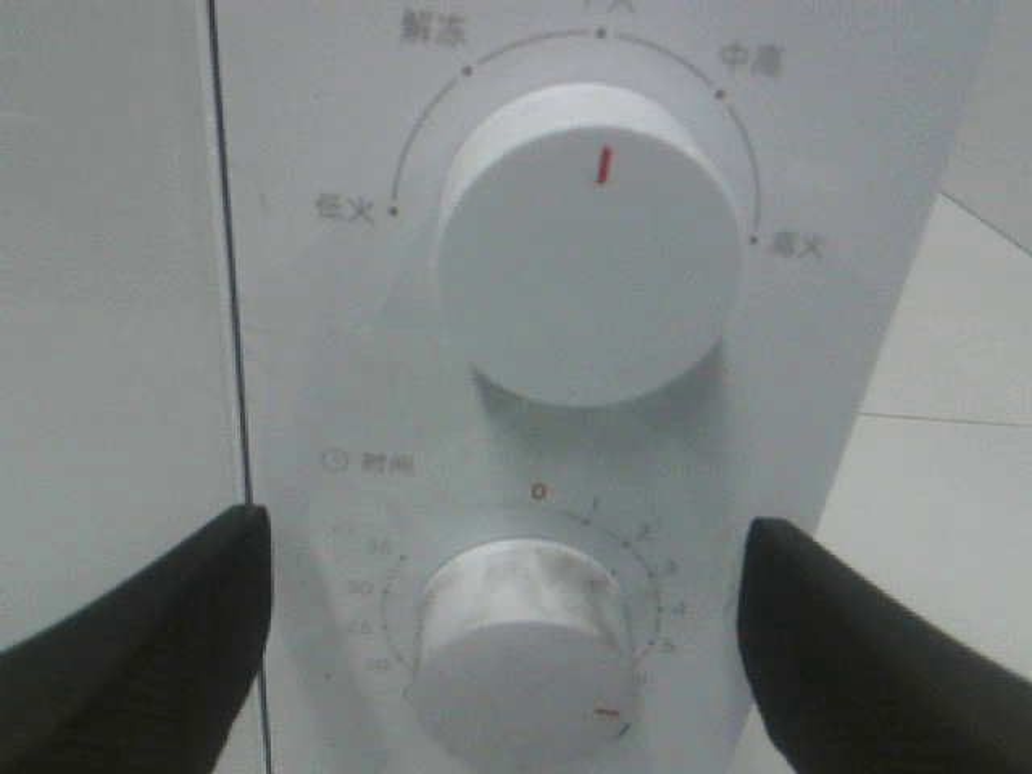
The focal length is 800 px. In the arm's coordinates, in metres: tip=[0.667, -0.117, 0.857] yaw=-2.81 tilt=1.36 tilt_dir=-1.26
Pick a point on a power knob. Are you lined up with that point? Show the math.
Power knob: pixel (589, 266)
Going straight down, the gripper lands at: (517, 566)
Offset right in the image ≈ 0.003 m
Offset up in the image ≈ 0.001 m
Image right, in the arm's axes = (cos(yaw), sin(yaw)) = (cos(-2.81), sin(-2.81)) = (-0.946, -0.326)
Image up, in the arm's axes = (-sin(yaw), cos(yaw)) = (0.326, -0.946)
Move = offset right × image right + offset up × image up = 0.003 × (-0.946, -0.326) + 0.001 × (0.326, -0.946) = (-0.003, -0.002) m
Target = tip + move = (0.667, -0.117) + (-0.003, -0.002) = (0.664, -0.119) m
Distance to move = √((-0.003)² + (-0.002)²) = 0.004 m
Lined up (within 0.02 m)? 0.004 < 0.02, so yes
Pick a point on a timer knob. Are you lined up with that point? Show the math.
Timer knob: pixel (524, 647)
Going straight down, the gripper lands at: (517, 566)
Offset right in the image ≈ 0.003 m
Offset up in the image ≈ -0.004 m
Image right, in the arm's axes = (cos(yaw), sin(yaw)) = (cos(-2.81), sin(-2.81)) = (-0.946, -0.326)
Image up, in the arm's axes = (-sin(yaw), cos(yaw)) = (0.326, -0.946)
Move = offset right × image right + offset up × image up = 0.003 × (-0.946, -0.326) + (-0.004) × (0.326, -0.946) = (-0.004, 0.003) m
Target = tip + move = (0.667, -0.117) + (-0.004, 0.003) = (0.663, -0.114) m
Distance to move = √((-0.004)² + 0.003²) = 0.005 m
Lined up (within 0.02 m)? 0.005 < 0.02, so yes
